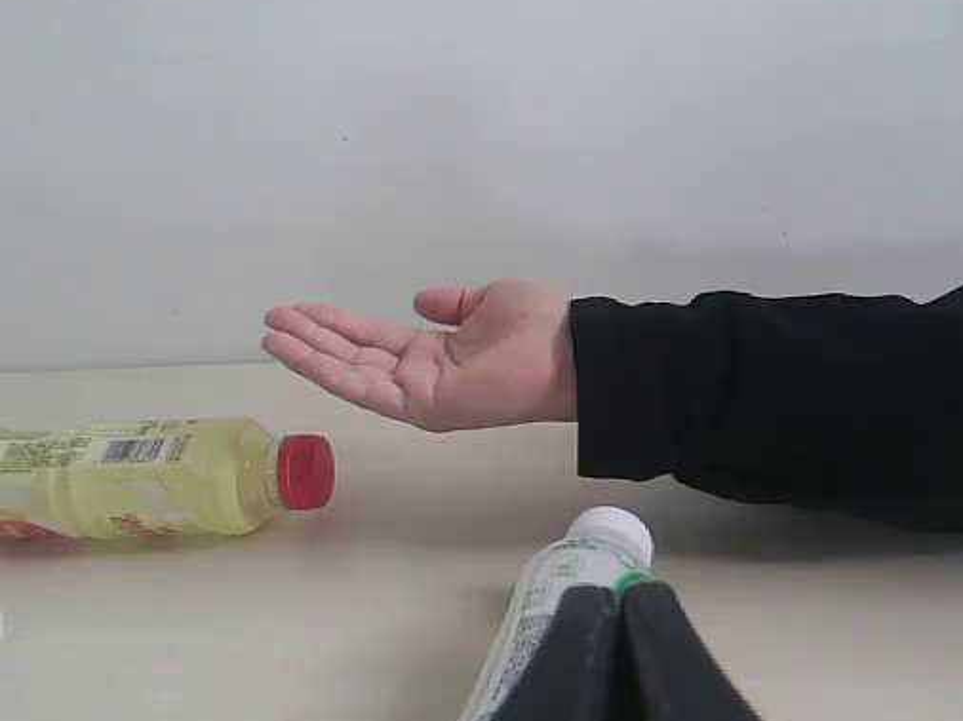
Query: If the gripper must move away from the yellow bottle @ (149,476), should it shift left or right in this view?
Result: Right
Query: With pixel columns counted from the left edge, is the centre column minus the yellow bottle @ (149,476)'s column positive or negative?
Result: Positive
